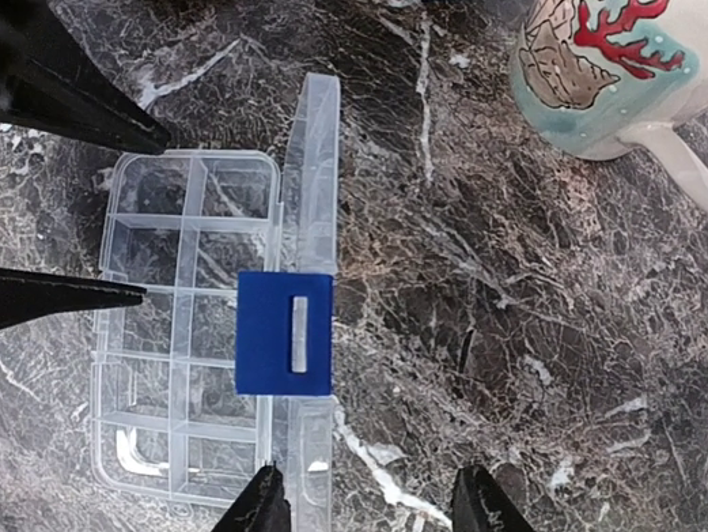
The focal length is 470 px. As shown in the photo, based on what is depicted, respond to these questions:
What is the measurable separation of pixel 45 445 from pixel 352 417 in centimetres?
13.2

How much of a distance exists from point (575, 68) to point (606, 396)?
13.0cm

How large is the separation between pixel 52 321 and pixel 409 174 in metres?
0.160

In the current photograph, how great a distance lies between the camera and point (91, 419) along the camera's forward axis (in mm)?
161

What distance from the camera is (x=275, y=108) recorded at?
183mm

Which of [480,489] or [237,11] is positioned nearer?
[480,489]

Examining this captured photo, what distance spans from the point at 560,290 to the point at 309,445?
0.426 ft

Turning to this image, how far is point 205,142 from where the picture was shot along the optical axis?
18.0 centimetres

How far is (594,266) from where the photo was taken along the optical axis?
17.8 cm

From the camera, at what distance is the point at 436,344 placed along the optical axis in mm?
171

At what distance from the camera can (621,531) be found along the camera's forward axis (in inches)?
6.34

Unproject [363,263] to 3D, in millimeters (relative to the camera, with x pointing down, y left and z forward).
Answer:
(-1, -4, 175)

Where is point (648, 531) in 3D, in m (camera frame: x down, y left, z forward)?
(0.124, -0.134, 0.161)

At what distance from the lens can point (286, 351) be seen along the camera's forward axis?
8.8 cm

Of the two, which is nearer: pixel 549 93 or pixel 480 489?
pixel 480 489

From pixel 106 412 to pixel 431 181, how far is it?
15.9 cm

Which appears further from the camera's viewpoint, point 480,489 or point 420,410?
point 420,410

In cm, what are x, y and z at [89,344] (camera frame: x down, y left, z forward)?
(3.2, 10.7, 16.6)

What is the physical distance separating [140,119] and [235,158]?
4.4 centimetres

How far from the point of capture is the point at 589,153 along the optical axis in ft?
0.576

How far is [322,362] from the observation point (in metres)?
0.089
